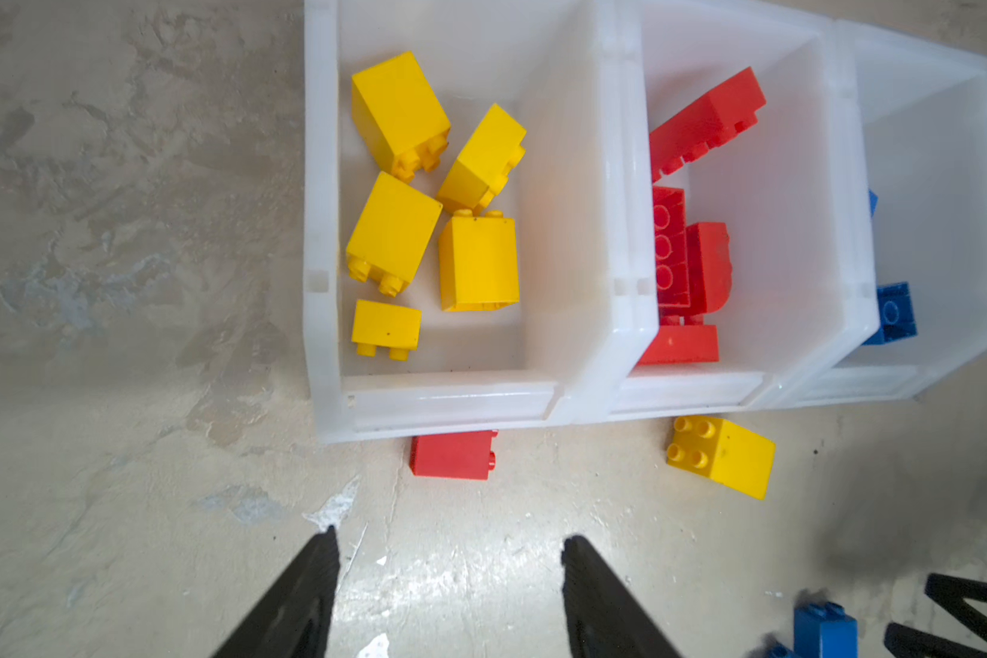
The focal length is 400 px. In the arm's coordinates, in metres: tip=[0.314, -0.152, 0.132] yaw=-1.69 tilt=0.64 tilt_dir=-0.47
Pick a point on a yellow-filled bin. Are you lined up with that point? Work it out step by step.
Yellow-filled bin: at (323, 170)
Spot straight below the gripper: (401, 469)
Offset right in the image ≈ -0.037 m
Offset up in the image ≈ 0.104 m
Image right, in the arm's axes = (cos(yaw), sin(yaw)) = (cos(-1.69), sin(-1.69)) = (-0.119, -0.993)
Image up, in the arm's axes = (-sin(yaw), cos(yaw)) = (0.993, -0.119)
Move = offset right × image right + offset up × image up = -0.037 × (-0.119, -0.993) + 0.104 × (0.993, -0.119) = (0.108, 0.024) m
New position = tip + move = (0.314, -0.152) + (0.108, 0.024) = (0.422, -0.128) m
Length of the move = √(0.108² + 0.024²) = 0.111 m
Lined up (within 0.02 m)? 0.111 ≥ 0.02, so no
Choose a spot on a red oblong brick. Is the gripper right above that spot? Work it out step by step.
Red oblong brick: at (452, 457)
Spot straight below the gripper: (401, 469)
Offset right in the image ≈ 0.022 m
Offset up in the image ≈ 0.007 m
Image right, in the arm's axes = (cos(yaw), sin(yaw)) = (cos(-1.69), sin(-1.69)) = (-0.119, -0.993)
Image up, in the arm's axes = (-sin(yaw), cos(yaw)) = (0.993, -0.119)
Move = offset right × image right + offset up × image up = 0.022 × (-0.119, -0.993) + 0.007 × (0.993, -0.119) = (0.004, -0.023) m
New position = tip + move = (0.314, -0.152) + (0.004, -0.023) = (0.318, -0.175) m
Length of the move = √(0.004² + (-0.023)²) = 0.023 m
Lined up (within 0.02 m)? 0.023 ≥ 0.02, so no
